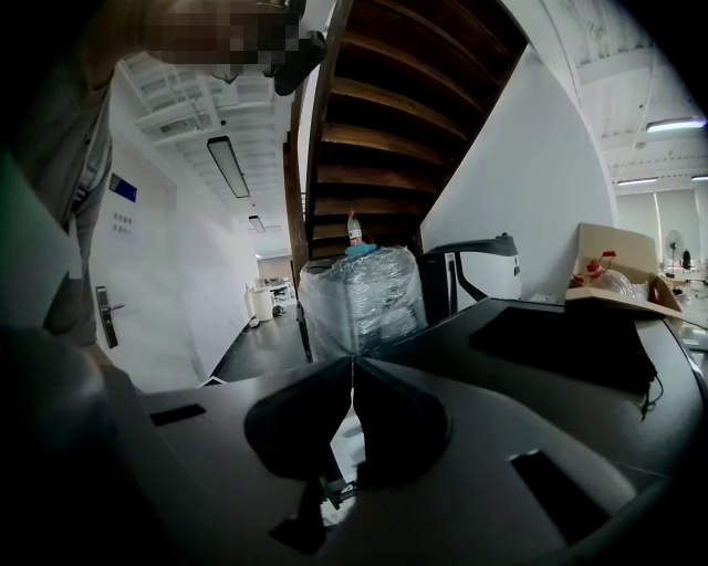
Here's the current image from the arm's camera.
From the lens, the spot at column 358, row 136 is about 0.8 metres away.
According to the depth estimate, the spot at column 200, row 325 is 1.5 metres from the camera.
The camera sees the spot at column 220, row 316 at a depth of 2.1 metres.
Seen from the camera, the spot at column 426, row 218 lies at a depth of 1.7 metres.
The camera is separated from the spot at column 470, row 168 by 1.1 metres.
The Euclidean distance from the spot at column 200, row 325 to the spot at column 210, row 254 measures 1.1 metres.
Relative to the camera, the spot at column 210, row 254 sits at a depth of 2.1 metres.
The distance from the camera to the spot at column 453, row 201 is 1.4 metres.
